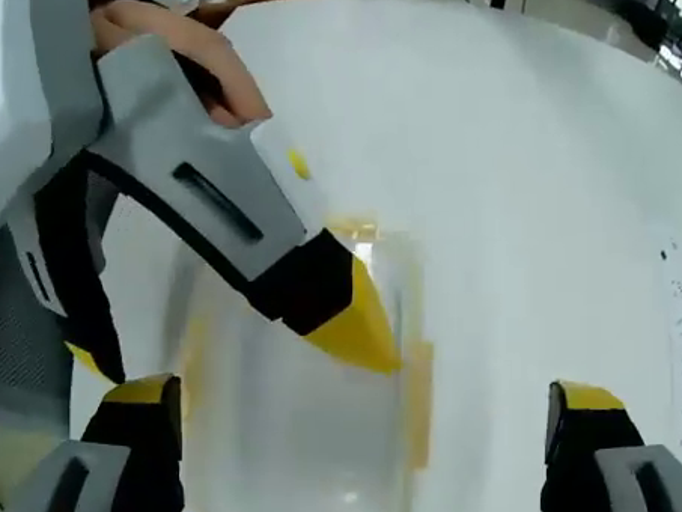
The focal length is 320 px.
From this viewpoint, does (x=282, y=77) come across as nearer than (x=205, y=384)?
No

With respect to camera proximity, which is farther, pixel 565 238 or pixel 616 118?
pixel 616 118

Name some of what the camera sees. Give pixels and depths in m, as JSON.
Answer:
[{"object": "yellow latch", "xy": [419, 399], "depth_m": 0.191}, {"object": "container", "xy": [298, 466], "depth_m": 0.178}]

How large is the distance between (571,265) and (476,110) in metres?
0.185

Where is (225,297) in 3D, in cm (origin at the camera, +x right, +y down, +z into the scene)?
(-8.7, 3.2, 22.9)

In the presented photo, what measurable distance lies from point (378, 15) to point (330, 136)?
0.944 ft

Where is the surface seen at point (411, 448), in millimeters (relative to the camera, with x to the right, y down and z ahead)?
(45, 126, 178)

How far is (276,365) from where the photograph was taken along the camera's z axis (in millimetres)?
207

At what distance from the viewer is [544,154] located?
26.3 cm

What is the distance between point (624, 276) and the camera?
20.7cm

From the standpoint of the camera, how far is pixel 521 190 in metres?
0.247

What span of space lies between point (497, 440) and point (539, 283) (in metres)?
0.122

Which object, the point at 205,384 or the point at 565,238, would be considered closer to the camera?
the point at 205,384

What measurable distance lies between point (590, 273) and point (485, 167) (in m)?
0.135

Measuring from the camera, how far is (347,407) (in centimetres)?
19.3

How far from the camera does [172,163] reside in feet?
0.214

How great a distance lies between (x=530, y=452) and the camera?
16.5 cm

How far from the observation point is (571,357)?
0.188m
